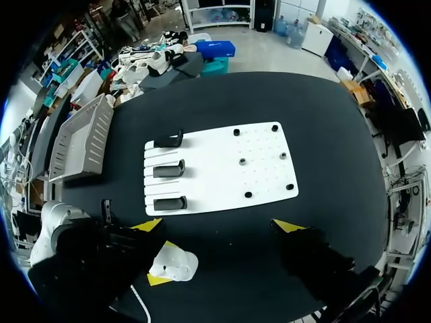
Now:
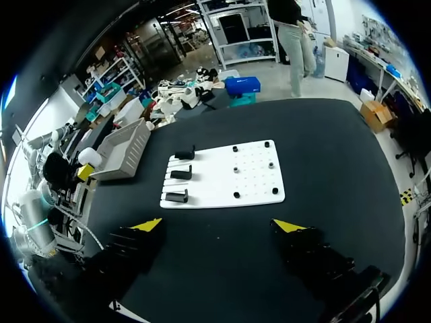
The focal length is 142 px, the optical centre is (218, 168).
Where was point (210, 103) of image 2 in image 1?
[182, 68]
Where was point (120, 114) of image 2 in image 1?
[77, 92]
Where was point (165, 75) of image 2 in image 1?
[126, 42]
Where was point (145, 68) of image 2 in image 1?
[104, 37]
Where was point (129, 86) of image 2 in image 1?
[87, 59]
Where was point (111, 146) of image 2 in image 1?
[69, 134]
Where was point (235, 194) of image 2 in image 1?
[246, 194]
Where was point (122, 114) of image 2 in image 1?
[79, 91]
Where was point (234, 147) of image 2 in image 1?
[236, 130]
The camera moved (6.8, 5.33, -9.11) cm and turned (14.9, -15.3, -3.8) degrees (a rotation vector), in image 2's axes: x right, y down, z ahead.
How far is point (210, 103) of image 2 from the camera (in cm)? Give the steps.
Match in image 1: (182, 68)
Lens distortion: too large to triangulate
Depth ≈ 74.8 cm
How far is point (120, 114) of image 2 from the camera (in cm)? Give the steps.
Match in image 1: (77, 92)
Lens distortion: too large to triangulate
Depth ≈ 142.4 cm
